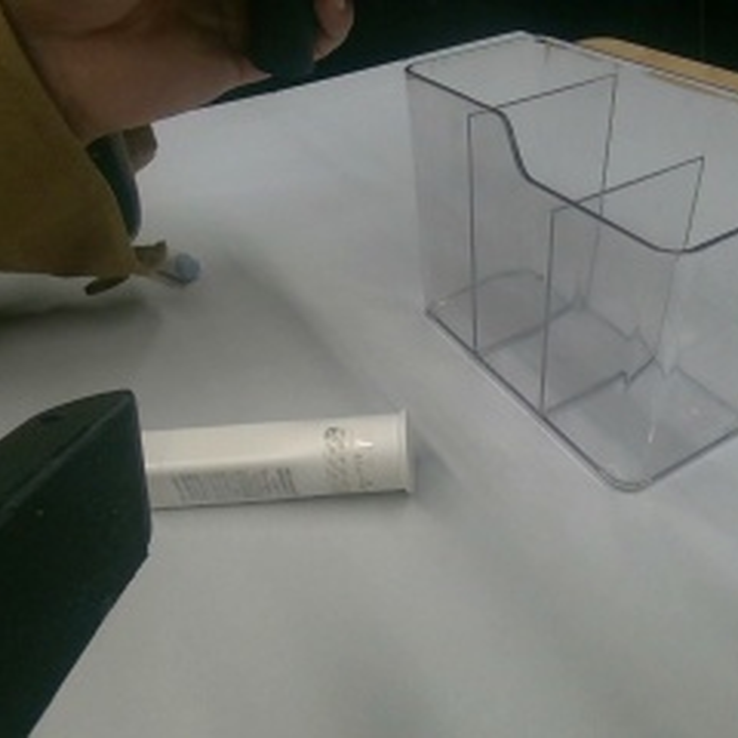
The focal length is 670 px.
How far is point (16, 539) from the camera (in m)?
0.061
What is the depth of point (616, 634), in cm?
17.3
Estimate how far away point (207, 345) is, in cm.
28.5
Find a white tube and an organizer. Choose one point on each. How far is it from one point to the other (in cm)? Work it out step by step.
White tube: pixel (226, 465), depth ~ 20.4 cm
Organizer: pixel (628, 342), depth ~ 17.9 cm
Gap in the image plane ~ 12.0 cm
Depth gap = 20.4 - 17.9 = 2.5 cm
Distance = sqrt(gap in the image plane**2 + depth gap**2) = sqrt(12.0**2 + 2.5**2) = 12.3 cm
